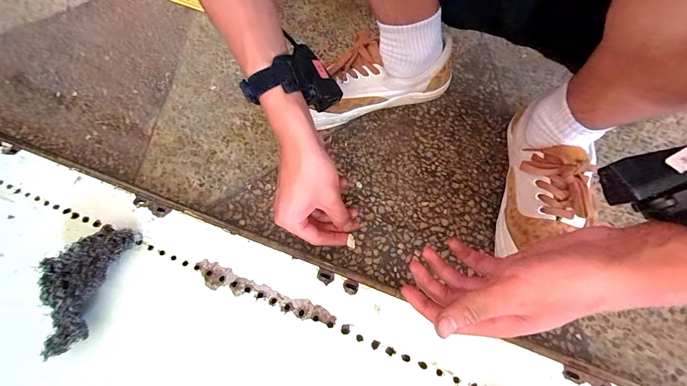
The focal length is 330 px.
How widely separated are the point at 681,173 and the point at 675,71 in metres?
0.065

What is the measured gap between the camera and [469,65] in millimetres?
537

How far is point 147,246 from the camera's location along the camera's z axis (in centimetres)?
37.1

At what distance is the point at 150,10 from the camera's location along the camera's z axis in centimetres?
62.9

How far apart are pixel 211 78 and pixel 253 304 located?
1.263ft

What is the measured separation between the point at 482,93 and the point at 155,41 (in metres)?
0.575

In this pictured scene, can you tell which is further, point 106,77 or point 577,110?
point 106,77

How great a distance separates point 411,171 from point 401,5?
19.8 centimetres

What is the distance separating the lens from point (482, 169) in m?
0.442

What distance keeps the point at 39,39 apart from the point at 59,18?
64mm

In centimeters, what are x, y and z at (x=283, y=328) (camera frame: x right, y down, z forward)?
(-6.1, 13.7, 33.1)

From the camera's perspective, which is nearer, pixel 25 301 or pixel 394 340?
pixel 394 340

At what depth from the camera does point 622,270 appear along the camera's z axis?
0.626ft

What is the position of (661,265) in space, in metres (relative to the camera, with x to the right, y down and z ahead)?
(0.180, 0.041, 0.184)

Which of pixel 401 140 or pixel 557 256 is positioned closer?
pixel 557 256

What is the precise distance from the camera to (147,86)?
1.748 ft

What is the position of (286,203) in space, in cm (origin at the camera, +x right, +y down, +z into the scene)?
(-5.7, 1.0, 32.7)

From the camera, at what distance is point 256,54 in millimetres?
299

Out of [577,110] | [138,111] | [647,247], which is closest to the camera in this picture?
[647,247]

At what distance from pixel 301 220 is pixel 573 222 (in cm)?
28.4

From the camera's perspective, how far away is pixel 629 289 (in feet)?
0.627

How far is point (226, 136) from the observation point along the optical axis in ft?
1.568

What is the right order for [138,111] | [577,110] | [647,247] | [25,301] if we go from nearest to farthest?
[647,247], [577,110], [25,301], [138,111]
